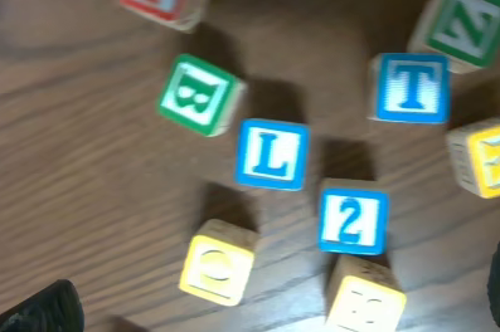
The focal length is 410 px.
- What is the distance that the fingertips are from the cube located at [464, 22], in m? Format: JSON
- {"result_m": 0.147}
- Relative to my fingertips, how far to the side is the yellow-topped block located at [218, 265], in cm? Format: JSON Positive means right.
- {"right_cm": -2.8}
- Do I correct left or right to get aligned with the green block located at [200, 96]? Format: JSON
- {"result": "left"}
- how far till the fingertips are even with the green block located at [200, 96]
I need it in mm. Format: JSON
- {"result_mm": 108}
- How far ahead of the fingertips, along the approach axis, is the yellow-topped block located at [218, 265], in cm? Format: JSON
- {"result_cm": 8.3}
